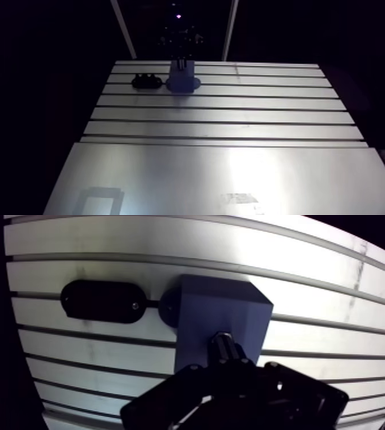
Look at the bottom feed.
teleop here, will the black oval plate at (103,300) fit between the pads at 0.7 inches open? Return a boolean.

False

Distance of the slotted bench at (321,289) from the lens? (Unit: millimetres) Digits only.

228

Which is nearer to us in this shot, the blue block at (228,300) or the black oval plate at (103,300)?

blue block

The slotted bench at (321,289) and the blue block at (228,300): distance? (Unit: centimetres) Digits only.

14.9

